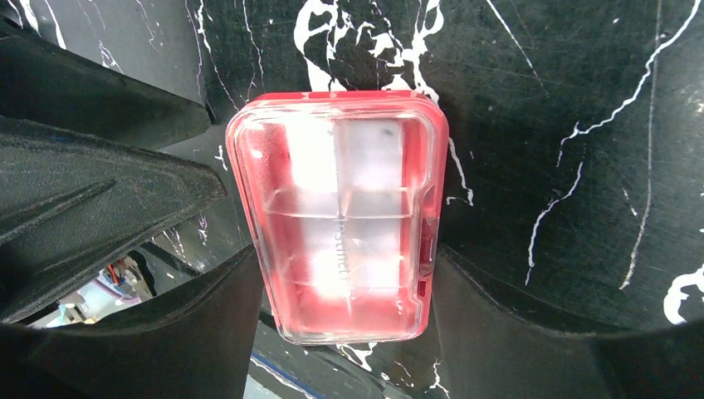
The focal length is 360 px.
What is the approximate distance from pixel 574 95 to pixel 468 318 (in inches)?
2.61

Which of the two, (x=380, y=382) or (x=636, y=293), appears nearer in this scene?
(x=636, y=293)

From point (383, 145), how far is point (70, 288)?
0.110 m

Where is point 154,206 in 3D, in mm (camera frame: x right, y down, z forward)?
(-69, 1, 124)

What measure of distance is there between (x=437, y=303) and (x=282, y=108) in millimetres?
84

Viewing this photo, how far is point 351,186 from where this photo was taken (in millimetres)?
117

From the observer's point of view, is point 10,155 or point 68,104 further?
point 68,104

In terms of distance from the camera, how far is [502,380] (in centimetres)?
7.3

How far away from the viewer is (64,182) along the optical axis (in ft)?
0.349

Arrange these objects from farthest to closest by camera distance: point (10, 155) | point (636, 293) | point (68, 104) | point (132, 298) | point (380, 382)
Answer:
1. point (132, 298)
2. point (380, 382)
3. point (68, 104)
4. point (636, 293)
5. point (10, 155)

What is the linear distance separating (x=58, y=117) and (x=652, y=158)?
216 millimetres

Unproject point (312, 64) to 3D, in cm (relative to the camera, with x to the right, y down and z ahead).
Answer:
(-1.5, -5.2, 13.4)

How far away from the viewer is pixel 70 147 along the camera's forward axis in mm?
103

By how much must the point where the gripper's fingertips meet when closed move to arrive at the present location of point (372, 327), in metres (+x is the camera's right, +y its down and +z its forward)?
(0.010, 0.033, 0.001)

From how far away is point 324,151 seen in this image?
0.113 meters

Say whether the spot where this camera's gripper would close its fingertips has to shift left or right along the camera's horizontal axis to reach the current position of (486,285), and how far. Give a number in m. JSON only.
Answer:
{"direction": "right", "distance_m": 0.039}

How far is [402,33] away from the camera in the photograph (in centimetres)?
11.1

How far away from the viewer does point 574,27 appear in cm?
8.9

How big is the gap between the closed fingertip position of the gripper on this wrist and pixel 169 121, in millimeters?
110

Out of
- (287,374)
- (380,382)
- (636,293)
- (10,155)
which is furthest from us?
(287,374)

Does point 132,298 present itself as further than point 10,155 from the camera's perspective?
Yes

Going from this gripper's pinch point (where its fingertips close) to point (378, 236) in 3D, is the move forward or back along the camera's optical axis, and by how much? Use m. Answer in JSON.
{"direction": "back", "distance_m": 0.023}

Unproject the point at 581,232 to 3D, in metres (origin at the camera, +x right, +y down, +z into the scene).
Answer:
(0.074, 0.009, 0.115)

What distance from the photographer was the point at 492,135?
114 mm

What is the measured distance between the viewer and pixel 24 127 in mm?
99

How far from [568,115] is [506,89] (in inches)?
0.72
